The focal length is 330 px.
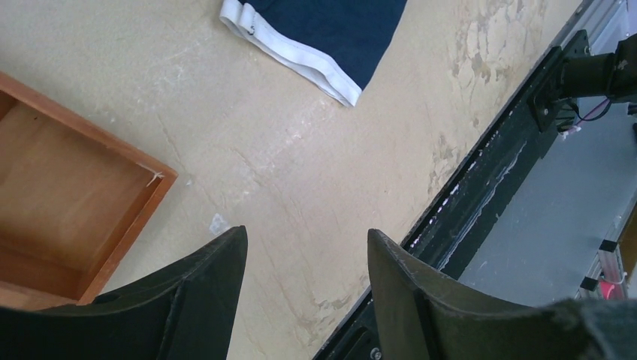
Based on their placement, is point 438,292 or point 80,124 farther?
point 80,124

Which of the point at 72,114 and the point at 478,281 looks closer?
the point at 72,114

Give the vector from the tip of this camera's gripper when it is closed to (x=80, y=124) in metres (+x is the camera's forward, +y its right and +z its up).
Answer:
(0.017, -0.118, 0.054)

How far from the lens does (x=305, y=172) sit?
0.980ft

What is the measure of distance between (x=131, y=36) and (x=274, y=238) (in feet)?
0.613

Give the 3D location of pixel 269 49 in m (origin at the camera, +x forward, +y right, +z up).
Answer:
(0.257, -0.043, 0.105)

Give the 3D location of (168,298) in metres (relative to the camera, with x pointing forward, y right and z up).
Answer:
(0.073, -0.035, -0.027)

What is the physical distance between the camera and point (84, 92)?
0.202 m

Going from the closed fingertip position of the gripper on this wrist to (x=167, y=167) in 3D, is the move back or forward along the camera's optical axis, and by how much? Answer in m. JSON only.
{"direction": "forward", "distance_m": 0.044}

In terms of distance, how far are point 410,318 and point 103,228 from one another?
21.6cm

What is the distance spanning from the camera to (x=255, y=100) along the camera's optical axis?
26.4cm

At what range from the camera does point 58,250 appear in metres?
0.204

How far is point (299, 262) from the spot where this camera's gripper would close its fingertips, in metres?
0.171

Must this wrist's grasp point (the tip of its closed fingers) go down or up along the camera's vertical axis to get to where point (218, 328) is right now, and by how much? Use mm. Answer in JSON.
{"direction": "down", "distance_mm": 24}

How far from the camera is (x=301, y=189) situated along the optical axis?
299 mm

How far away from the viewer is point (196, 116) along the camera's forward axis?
24.0 centimetres

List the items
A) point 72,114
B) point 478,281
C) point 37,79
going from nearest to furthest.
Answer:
point 72,114, point 37,79, point 478,281

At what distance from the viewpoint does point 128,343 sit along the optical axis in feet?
0.186

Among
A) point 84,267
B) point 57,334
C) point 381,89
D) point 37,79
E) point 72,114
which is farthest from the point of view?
point 381,89

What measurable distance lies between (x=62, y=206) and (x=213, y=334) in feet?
0.547

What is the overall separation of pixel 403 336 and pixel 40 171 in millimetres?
225

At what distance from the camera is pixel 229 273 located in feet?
0.389

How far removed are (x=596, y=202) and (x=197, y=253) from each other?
882 mm

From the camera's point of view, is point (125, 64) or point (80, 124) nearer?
point (80, 124)

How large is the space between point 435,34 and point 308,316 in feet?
1.110

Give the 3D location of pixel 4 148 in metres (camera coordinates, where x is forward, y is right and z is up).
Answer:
(0.184, -0.182, 0.019)

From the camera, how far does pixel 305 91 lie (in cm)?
28.7
